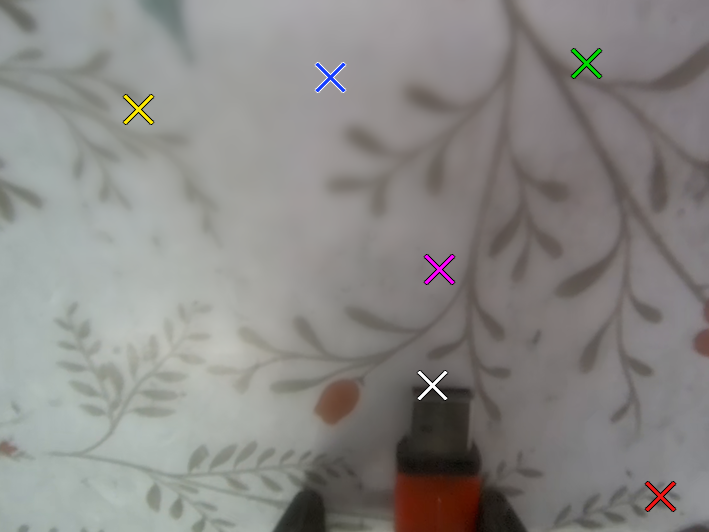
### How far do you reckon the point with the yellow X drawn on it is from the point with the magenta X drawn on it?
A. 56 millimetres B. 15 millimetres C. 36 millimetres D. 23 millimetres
A. 56 millimetres

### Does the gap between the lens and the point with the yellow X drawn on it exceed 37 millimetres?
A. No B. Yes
B. Yes

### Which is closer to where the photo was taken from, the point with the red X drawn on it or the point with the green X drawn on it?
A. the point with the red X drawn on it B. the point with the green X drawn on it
B. the point with the green X drawn on it

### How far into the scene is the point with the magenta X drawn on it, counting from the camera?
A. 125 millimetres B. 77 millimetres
B. 77 millimetres

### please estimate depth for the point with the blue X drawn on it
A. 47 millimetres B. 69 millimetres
B. 69 millimetres

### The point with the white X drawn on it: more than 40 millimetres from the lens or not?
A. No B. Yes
B. Yes

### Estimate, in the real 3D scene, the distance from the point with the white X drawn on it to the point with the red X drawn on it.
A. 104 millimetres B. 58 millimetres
B. 58 millimetres

